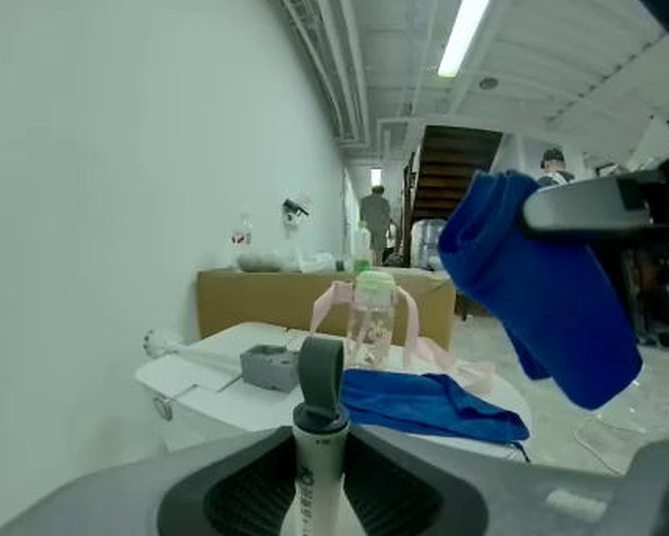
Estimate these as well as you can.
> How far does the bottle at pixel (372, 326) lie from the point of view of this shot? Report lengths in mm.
I'd say 385 mm.
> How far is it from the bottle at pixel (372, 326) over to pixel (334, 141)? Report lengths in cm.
367.3 cm
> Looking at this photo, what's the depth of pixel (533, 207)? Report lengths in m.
Somewhere near 0.114 m.
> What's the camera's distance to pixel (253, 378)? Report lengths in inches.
Around 13.3 in.
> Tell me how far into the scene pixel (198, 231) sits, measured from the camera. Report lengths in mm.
Roughly 772 mm.
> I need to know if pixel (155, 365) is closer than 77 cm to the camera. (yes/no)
Yes.
